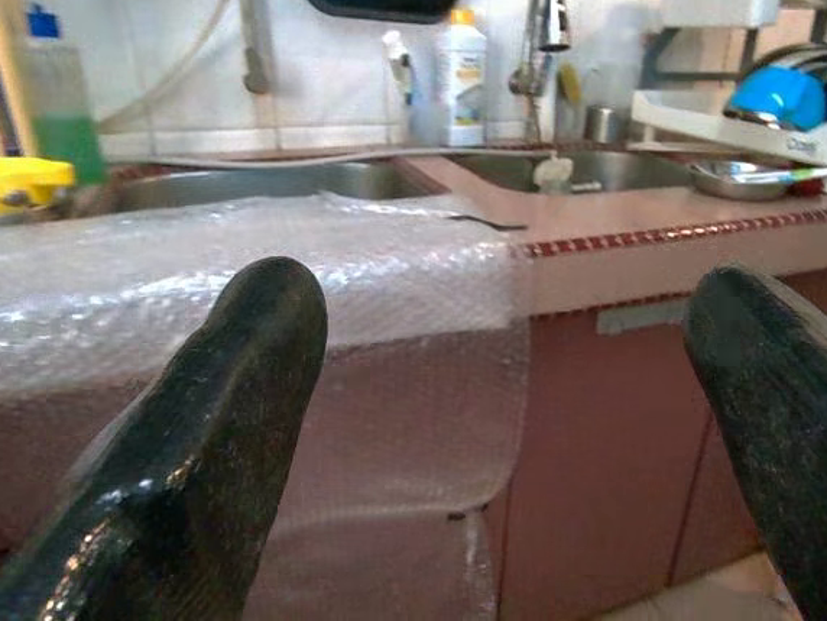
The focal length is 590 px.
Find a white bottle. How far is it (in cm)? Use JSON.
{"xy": [460, 42], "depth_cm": 96.4}
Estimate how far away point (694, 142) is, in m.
1.04
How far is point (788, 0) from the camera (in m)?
0.90
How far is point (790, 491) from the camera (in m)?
0.07
